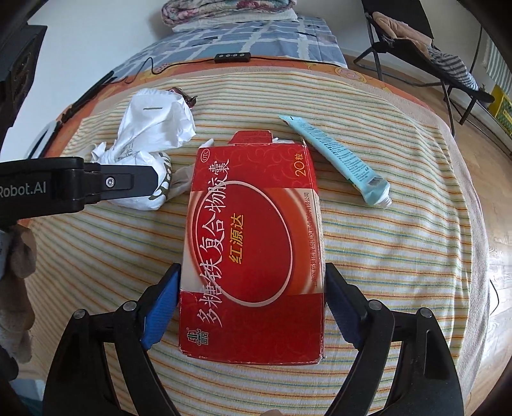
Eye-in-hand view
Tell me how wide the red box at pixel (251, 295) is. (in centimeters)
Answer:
7.3 cm.
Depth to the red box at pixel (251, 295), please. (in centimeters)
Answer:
8.9 cm.
